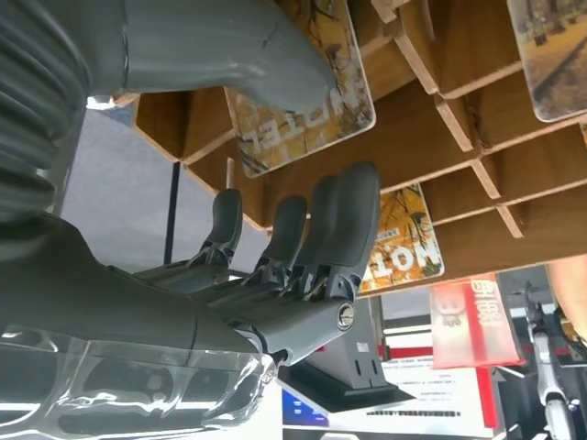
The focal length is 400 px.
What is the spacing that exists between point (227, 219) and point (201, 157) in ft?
0.10

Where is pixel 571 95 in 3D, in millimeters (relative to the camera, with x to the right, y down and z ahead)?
(74, -33, 99)

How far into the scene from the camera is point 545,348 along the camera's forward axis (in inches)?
67.14

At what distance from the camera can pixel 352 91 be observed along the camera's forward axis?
0.383ft

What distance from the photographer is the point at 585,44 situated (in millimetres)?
96

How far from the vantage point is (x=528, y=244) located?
0.16 metres

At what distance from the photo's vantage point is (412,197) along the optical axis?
16.8 centimetres

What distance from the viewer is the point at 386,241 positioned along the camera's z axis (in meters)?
0.17

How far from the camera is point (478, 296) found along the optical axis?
38.5cm

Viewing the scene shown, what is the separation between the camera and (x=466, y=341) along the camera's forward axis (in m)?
0.38

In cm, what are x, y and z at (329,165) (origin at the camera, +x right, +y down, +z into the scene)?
(1.7, -2.4, 17.8)

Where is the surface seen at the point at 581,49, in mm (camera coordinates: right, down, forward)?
(75, -44, 97)

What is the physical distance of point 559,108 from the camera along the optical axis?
100 millimetres

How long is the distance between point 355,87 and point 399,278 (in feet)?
0.30
